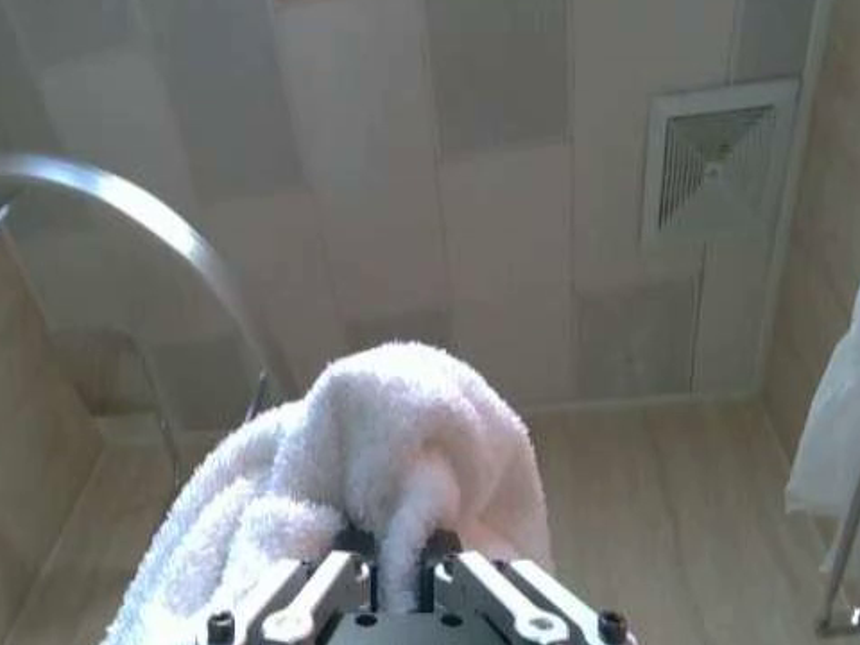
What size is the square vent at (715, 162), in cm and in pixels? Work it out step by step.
Real span ≈ 28.0 cm
Endpoints: (648, 158), (784, 167)
Span in the image = √((784 - 648)² + (167 - 158)²) = 136 px
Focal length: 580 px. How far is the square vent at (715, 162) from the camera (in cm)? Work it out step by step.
Depth = focal length × real span / span in the image = 580 × 28.0 / 136 = 119.4 cm
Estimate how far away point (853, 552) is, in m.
0.791
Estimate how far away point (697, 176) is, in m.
1.261
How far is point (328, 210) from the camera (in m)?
1.400
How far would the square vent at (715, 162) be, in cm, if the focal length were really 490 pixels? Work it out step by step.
Depth = focal length × real span / span in the image = 490 × 28.0 / 136 = 100.9 cm
